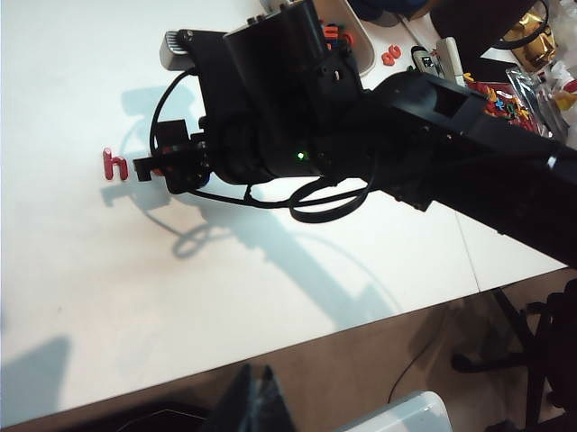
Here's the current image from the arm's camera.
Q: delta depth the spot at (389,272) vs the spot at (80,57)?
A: by 13 cm
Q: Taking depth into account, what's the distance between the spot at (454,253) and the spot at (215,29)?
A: ~48 cm
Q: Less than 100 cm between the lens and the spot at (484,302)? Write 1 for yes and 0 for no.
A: 0
